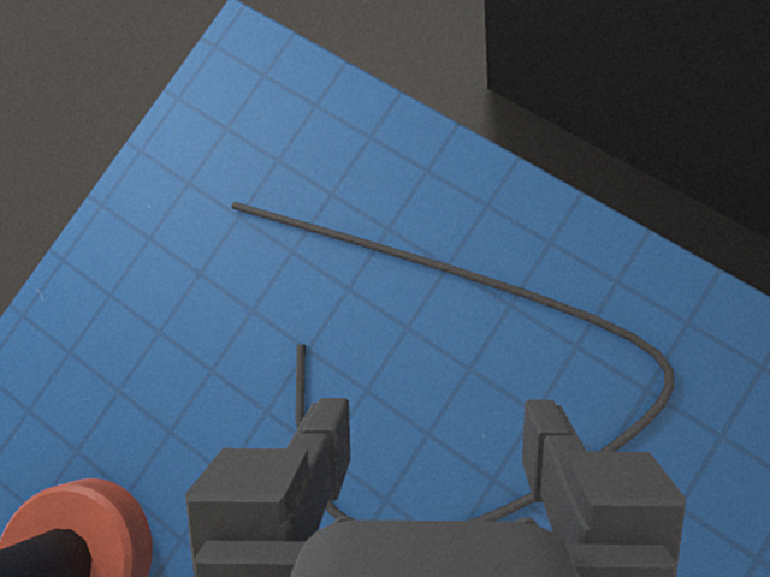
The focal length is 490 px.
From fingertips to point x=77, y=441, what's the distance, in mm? About 293 millimetres straight-line.
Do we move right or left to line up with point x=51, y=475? Left, I think.
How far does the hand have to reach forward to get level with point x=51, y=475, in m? Something like 0.145 metres.
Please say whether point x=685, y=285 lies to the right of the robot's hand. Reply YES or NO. YES.
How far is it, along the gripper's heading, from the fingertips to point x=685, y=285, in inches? Close to 5.7 inches.
